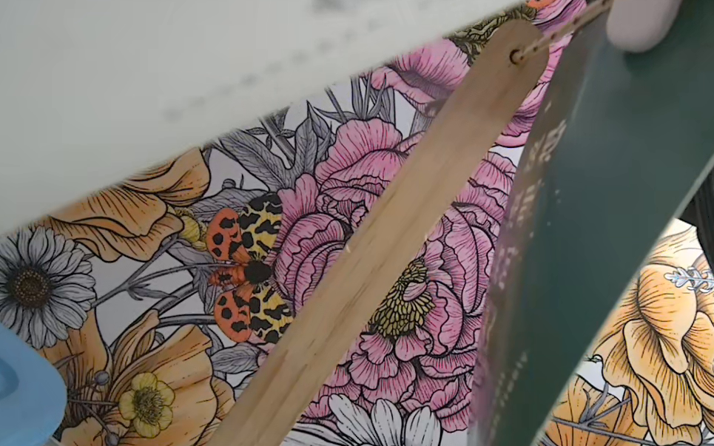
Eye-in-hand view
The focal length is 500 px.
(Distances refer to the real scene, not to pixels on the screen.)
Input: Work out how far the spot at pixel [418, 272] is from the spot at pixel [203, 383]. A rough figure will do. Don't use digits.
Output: Twenty-six centimetres
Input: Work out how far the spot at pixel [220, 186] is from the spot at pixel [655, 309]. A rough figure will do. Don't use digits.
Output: Fifty-two centimetres
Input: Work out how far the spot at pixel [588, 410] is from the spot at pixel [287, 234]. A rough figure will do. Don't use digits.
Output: Forty centimetres
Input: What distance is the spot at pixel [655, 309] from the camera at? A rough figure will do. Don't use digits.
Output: Fifty-three centimetres
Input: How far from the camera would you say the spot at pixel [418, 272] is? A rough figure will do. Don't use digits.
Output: Fifty-seven centimetres
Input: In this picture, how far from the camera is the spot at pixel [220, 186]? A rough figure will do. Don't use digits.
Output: Sixty-one centimetres
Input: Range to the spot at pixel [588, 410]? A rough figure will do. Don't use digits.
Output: Fifty-four centimetres
